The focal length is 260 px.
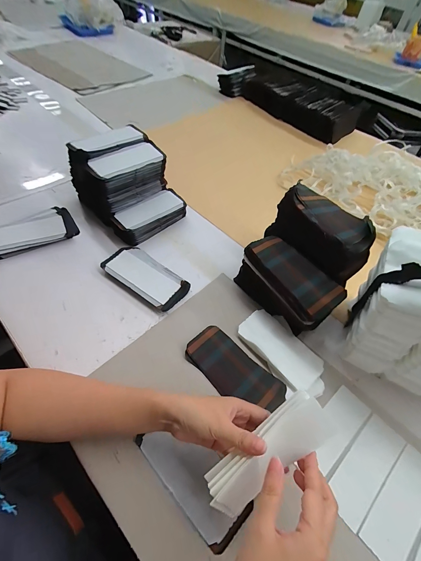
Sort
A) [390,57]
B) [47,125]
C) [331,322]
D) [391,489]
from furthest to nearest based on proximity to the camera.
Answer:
[390,57]
[47,125]
[331,322]
[391,489]

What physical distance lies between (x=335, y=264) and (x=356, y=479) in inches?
12.10

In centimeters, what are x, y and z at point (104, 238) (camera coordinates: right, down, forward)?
(-22.7, -9.0, 55.7)

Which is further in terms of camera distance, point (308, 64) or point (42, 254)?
point (308, 64)

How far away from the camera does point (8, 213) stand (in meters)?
0.57

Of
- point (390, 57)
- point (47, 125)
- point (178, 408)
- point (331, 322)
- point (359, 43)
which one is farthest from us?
point (359, 43)

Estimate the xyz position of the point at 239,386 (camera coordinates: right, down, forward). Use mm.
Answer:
(46, 167, 410)

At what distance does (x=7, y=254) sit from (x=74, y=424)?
0.37 m

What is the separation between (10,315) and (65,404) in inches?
8.67

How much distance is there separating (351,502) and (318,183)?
0.69m

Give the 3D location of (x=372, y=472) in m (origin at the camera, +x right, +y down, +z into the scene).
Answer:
(0.225, 0.267, 0.362)

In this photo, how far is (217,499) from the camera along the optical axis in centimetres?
26.9

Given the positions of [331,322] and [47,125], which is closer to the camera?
[331,322]

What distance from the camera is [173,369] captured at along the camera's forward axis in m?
0.43

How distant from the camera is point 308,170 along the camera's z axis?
74.9cm

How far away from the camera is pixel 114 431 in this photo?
333mm

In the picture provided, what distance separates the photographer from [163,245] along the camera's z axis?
57.0cm

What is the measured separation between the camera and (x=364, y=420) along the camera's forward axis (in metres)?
0.40

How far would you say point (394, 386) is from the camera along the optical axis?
436 mm

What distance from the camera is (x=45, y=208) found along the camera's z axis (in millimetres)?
573

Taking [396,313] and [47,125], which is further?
[47,125]

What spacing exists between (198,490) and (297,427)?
161 millimetres

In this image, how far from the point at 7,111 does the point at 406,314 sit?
3.641 feet
